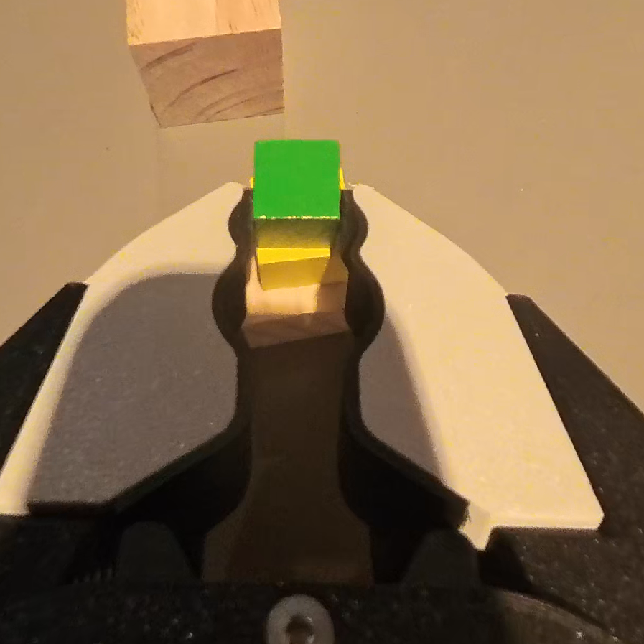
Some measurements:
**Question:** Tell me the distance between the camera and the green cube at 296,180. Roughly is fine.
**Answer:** 13 cm

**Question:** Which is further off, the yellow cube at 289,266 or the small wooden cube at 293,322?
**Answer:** The small wooden cube

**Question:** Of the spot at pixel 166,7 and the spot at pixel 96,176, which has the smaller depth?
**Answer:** The spot at pixel 166,7

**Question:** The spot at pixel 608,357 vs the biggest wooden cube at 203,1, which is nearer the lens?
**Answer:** The biggest wooden cube at 203,1

